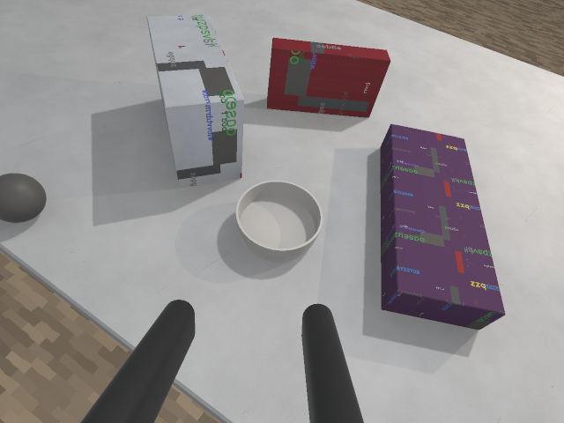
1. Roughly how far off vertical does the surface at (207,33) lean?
90 degrees
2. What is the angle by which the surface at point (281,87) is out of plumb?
0 degrees
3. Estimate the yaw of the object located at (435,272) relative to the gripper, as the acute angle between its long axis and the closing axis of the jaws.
82 degrees
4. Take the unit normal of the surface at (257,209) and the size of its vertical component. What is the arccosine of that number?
0 degrees
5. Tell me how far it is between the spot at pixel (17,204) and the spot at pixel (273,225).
20.0 cm
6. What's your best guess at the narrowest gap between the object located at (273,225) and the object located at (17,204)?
15.5 cm
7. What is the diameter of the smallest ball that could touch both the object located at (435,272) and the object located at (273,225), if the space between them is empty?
5.8 cm
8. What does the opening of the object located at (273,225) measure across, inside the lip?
7.0 cm
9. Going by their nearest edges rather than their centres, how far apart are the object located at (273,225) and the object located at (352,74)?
13.6 cm
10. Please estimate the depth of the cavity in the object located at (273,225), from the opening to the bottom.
1.8 cm
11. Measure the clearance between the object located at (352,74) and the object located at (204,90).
5.6 cm
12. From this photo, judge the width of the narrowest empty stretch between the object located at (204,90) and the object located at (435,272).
14.0 cm
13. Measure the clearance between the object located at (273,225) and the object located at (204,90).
3.1 cm
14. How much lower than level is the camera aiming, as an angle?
52 degrees
